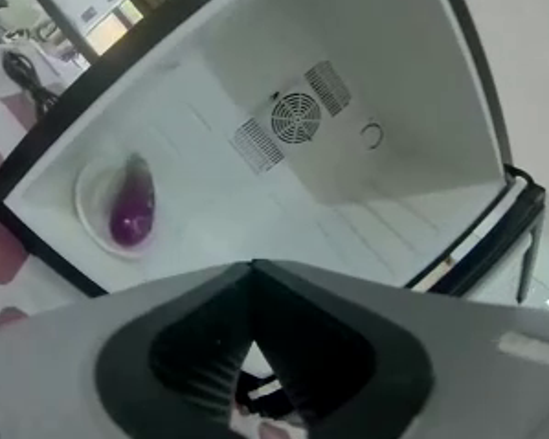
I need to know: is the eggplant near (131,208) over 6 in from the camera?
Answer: yes
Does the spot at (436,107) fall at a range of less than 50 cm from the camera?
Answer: yes
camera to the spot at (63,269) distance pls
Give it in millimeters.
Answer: about 233 mm
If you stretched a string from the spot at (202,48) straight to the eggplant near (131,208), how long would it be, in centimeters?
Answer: about 24.4 cm
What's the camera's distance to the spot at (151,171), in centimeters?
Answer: about 41.4 cm
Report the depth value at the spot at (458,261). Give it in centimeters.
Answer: about 34.6 cm
